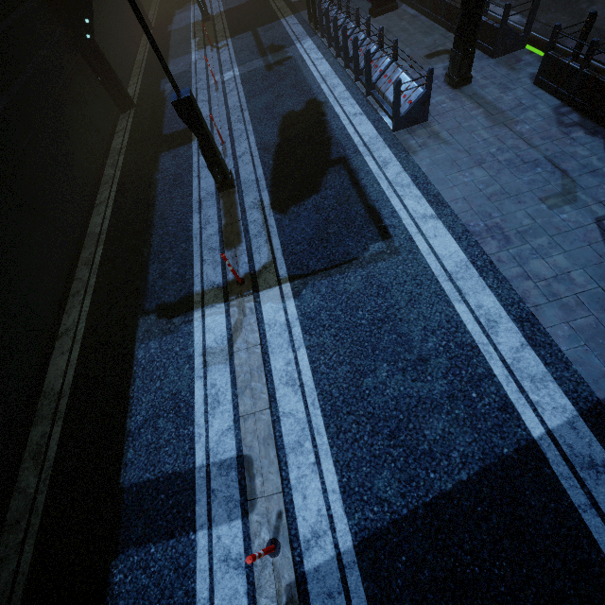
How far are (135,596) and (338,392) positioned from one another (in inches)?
159

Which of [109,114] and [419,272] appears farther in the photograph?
[109,114]

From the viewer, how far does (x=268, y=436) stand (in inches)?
195

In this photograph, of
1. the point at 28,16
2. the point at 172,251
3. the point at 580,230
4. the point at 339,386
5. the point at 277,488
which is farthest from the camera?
the point at 28,16

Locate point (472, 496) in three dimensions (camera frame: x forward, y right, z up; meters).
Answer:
(4.01, 2.25, -2.58)

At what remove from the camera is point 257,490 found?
4.59m

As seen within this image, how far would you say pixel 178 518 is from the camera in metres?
4.64

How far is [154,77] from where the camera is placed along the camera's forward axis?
1552 cm

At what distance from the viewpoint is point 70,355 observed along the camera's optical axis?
22.5 ft

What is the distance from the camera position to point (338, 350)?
18.1 feet

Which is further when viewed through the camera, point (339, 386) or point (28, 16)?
point (28, 16)

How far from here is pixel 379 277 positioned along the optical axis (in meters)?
6.14

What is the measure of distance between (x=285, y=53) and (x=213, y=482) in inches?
642

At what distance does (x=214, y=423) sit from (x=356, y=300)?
11.4 feet

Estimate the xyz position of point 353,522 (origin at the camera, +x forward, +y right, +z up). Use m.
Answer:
(4.15, 0.69, -3.01)

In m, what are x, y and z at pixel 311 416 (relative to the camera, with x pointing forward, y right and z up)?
(5.00, 0.15, -1.88)

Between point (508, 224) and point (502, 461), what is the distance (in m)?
4.49

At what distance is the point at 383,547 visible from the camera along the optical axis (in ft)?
12.9

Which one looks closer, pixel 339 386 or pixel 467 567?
pixel 467 567

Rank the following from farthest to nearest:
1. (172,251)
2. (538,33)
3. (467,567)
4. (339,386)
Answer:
1. (538,33)
2. (172,251)
3. (339,386)
4. (467,567)

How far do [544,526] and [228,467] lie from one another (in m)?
4.34

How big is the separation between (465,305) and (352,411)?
2.77 m

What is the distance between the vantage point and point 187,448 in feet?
17.0
